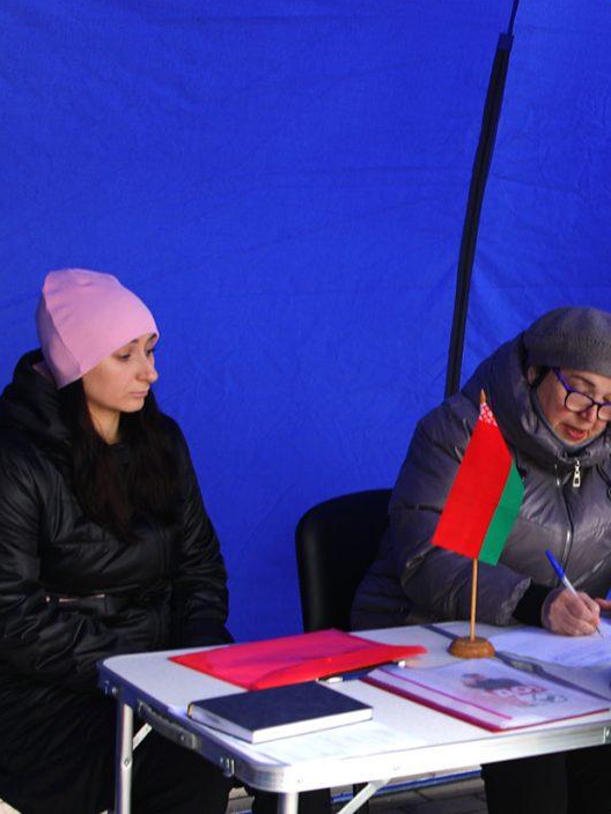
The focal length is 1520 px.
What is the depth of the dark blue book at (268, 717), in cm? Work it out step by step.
Opposite edges: (202, 724), (363, 702)
Physical size ≈ 23.9 cm
Size in pixels = √((363 - 202)² + (724 - 702)²) = 162 px
Distance = focal length · physical size / size in pixels = 1520 · 23.9 / 162 = 224.2 cm
